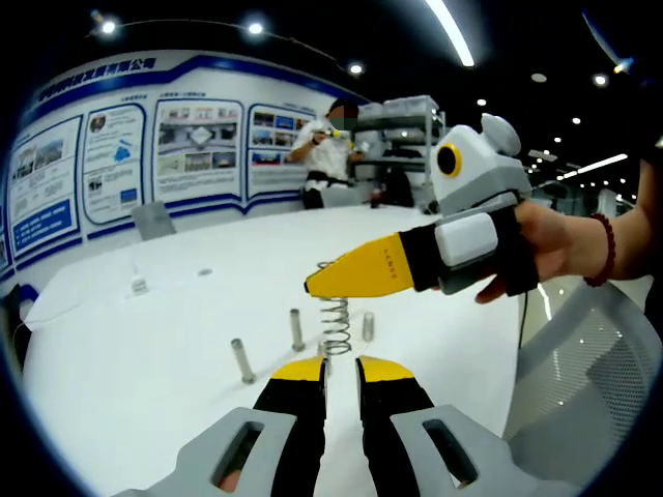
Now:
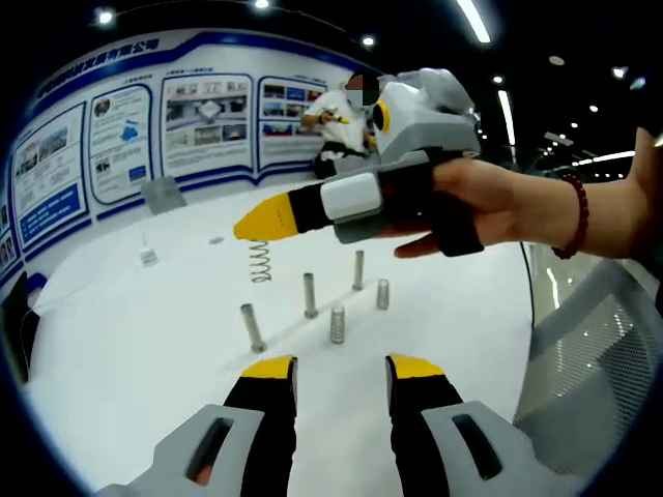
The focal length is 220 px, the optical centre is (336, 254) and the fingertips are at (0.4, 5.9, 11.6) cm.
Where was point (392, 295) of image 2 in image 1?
[377, 327]
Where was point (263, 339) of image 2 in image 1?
[253, 371]
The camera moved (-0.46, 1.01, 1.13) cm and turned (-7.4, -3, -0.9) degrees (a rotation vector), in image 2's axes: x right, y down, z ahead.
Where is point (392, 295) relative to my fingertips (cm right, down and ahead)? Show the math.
In image 1: (377, 327)
Lens distortion: small
With the camera's turn undone = (377, 327) rotated by (7.4, 3, 0.9) degrees = (387, 298)
Disparity in x = 387 - 392 = -5 px, too small to triangulate
Estimated depth ≈ 30.0 cm
Right of the camera ≈ 7.8 cm
Down from the camera ≈ 5.9 cm
From the fingertips = (right, down, depth) - fingertips = (7.8, 5.9, 30.0) - (0.4, 5.9, 11.6) = (7.4, 0.0, 18.4) cm
Between the fingers? no
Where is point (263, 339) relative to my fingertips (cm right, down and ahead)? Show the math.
In image 1: (253, 371)
Lens distortion: too large to triangulate
Estimated depth ≈ 22.0 cm
Right of the camera ≈ -8.1 cm
Down from the camera ≈ 9.4 cm
From the fingertips = (right, down, depth) - fingertips = (-8.1, 9.4, 22.0) - (0.4, 5.9, 11.6) = (-8.5, 3.5, 10.4) cm
Between the fingers? no
